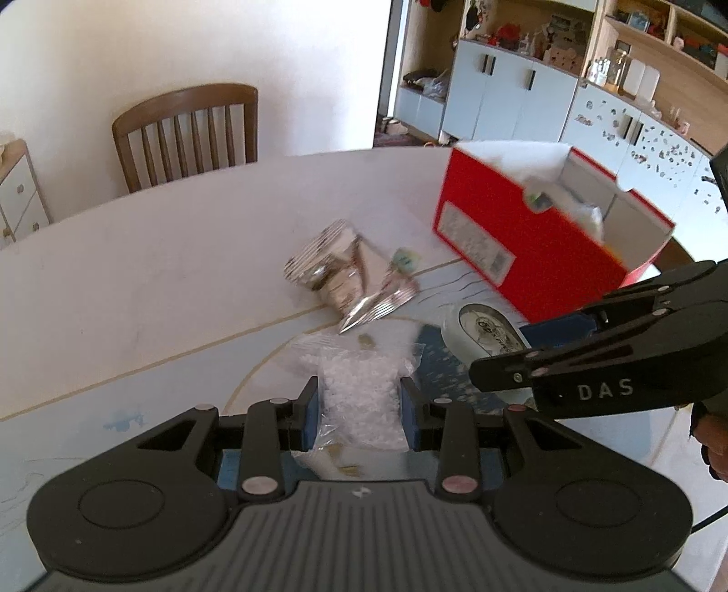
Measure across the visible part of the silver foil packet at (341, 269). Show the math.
Actual span ≈ 9.2 cm
Edges: (312, 240), (385, 314)
Apparent span = sqrt((385 - 312)^2 + (314 - 240)^2) = 104 px
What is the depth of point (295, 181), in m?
0.432
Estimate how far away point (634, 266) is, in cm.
38.3
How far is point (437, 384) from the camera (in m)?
0.246
